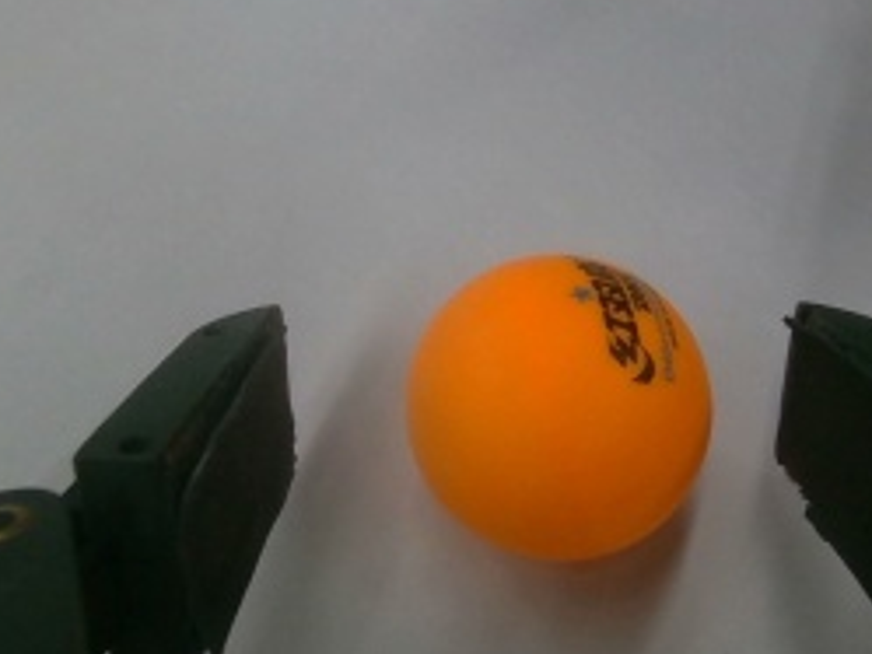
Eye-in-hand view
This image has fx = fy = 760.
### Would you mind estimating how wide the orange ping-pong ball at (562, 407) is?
~1.4 in

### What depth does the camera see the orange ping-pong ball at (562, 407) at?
~3.3 in

